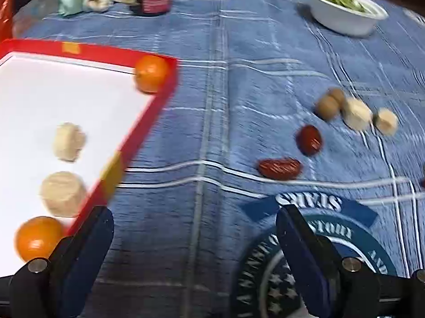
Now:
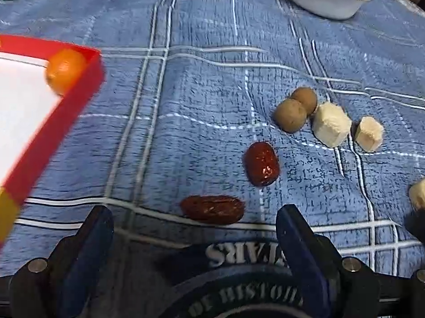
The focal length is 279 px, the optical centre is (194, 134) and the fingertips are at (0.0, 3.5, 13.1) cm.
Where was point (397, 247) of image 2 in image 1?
[415, 198]
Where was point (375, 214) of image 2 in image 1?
[395, 174]
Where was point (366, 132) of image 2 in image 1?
[384, 121]
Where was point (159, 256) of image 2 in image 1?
[244, 202]
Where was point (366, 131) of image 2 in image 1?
[384, 119]
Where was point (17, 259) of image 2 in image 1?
[124, 214]
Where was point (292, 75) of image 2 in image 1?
[324, 80]
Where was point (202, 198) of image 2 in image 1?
[272, 161]
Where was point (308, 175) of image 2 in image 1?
[344, 147]
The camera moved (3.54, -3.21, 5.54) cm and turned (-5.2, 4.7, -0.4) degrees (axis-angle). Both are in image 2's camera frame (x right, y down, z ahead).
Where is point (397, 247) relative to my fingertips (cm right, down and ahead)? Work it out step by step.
In image 1: (415, 198)
Lens distortion: too large to triangulate
Depth by eye ≈ 12.4 cm
Right of the camera ≈ 12.3 cm
Down from the camera ≈ 6.8 cm
Offset = (right, down, depth) - fingertips = (12.3, 6.8, 12.4) - (0.0, 3.5, 13.1) = (12.3, 3.3, -0.7) cm
Between the fingers? no
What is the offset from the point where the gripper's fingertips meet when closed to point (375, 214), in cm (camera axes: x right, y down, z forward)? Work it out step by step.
In image 1: (395, 174)
Lens distortion: too large to triangulate
Depth by eye ≈ 13.6 cm
Right of the camera ≈ 10.9 cm
Down from the camera ≈ 4.8 cm
Offset = (right, down, depth) - fingertips = (10.9, 4.8, 13.6) - (0.0, 3.5, 13.1) = (10.9, 1.3, 0.5) cm
Between the fingers? no
